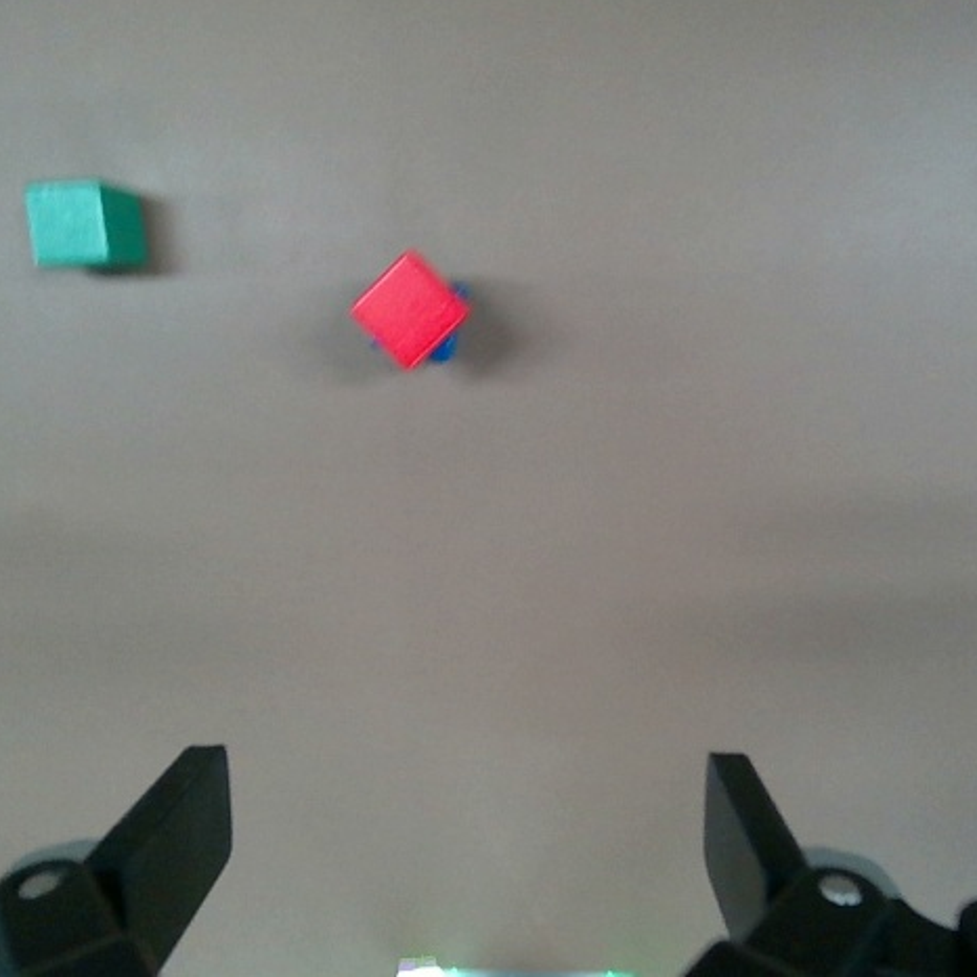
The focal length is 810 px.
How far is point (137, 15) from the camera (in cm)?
52.7
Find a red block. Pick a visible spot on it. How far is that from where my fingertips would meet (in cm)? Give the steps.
Where the fingertips would meet: pixel (476, 772), depth ≈ 16.4 cm
Red block: pixel (409, 311), depth ≈ 46.4 cm
Ahead = object depth - fingertip depth = 46.4 - 16.4 = 30.0 cm
Right of the fingertips ≈ -5.8 cm
Down from the fingertips ≈ -15.5 cm
Distance = sqrt(ahead^2 + right^2 + down^2) = sqrt(30.0^2 + (-5.8)^2 + (-15.5)^2) = 34.3 cm
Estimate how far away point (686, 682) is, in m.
0.61
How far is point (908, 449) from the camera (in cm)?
57.3
